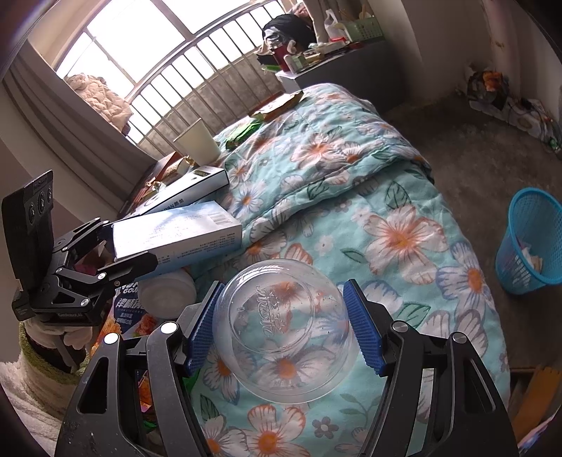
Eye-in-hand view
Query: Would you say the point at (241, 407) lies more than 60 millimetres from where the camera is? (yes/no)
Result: Yes
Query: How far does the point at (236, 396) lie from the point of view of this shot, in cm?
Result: Depth: 14.2 centimetres.
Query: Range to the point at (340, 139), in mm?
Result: 233 millimetres.
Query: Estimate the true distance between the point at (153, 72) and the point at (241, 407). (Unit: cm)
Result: Approximately 247.0 centimetres.
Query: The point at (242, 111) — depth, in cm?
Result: Around 200.9 centimetres.
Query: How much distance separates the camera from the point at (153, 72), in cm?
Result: It's about 137.9 centimetres away.
